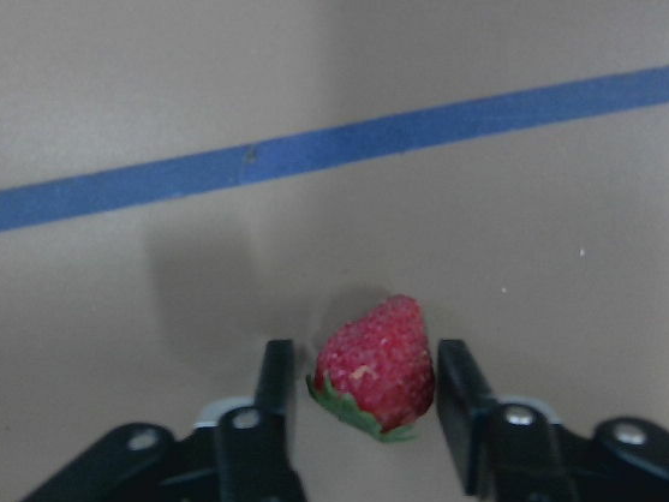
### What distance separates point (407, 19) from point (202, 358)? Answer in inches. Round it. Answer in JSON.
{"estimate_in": 4}

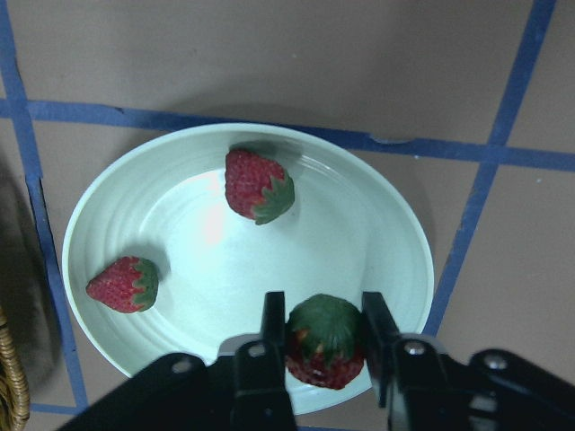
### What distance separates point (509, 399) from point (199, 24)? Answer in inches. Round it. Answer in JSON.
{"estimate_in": 7}

